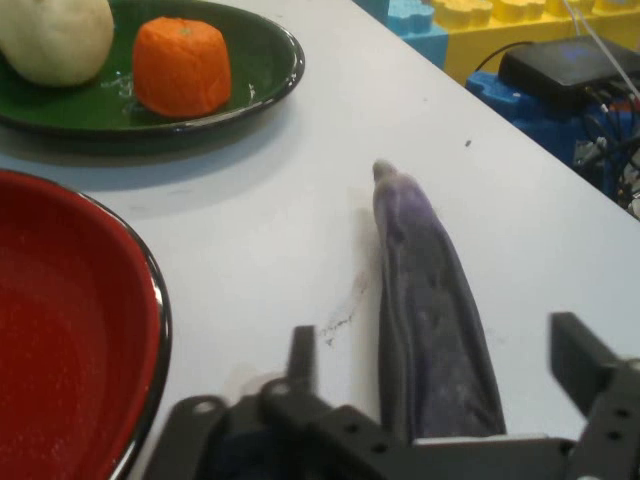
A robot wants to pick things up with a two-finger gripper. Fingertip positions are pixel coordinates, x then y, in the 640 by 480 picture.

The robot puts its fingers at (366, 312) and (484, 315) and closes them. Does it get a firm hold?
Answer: Yes

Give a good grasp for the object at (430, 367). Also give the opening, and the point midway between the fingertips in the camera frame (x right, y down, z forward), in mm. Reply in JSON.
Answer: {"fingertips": [[356, 297], [491, 305]], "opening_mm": 61, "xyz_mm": [47, 28, 274]}

